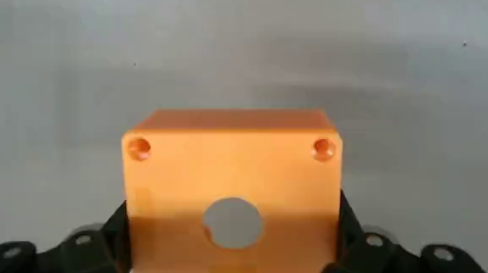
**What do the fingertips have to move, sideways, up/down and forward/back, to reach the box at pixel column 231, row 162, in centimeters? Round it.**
left: 0; up: 3; back: 4

